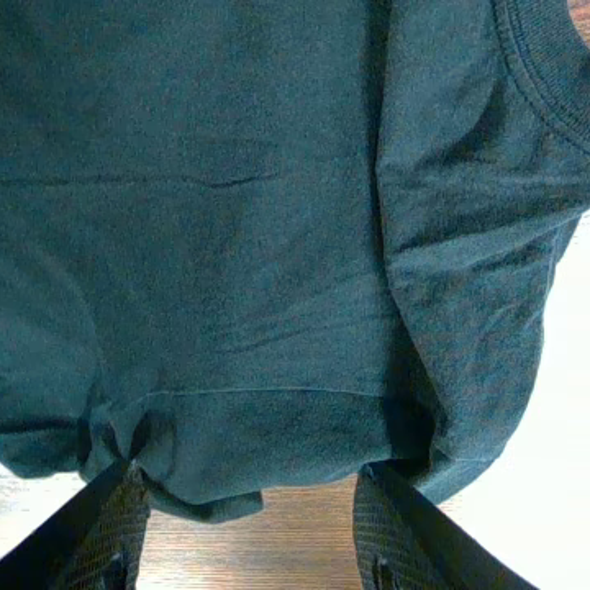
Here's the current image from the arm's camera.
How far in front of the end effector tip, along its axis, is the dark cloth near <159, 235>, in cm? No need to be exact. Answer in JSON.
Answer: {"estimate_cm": 16}
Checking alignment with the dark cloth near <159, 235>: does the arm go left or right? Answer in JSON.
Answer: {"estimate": "left"}
